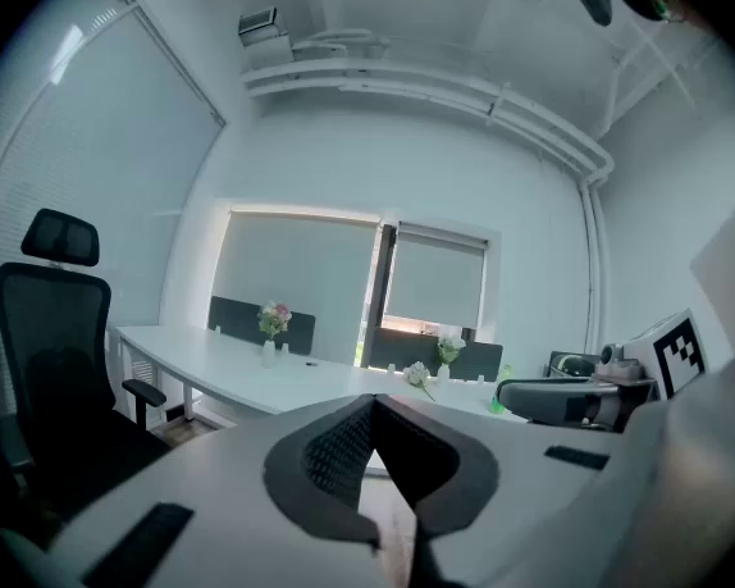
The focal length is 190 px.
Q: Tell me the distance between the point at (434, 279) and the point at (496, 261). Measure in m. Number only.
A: 0.46
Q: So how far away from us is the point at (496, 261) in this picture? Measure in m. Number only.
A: 1.20
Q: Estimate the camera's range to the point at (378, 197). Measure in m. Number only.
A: 1.21
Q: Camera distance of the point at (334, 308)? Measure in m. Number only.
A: 1.27
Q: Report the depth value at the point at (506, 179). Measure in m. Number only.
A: 1.22
